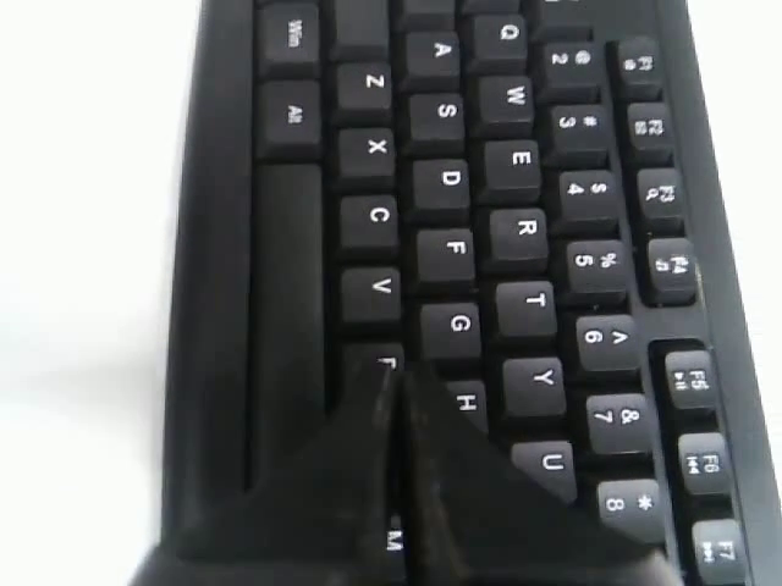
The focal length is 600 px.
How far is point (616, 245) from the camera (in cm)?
15.3
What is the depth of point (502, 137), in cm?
16.3
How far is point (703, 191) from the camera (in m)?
0.16
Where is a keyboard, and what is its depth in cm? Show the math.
Location: (462, 186)
Endpoints: (174, 293), (738, 293)
Size in the image = 738 - 174 = 564 px
Real size: about 14.4 cm
Distance from the camera = focal length * real size / size in the image = 600 * 14.4 / 564 = 15.3 cm
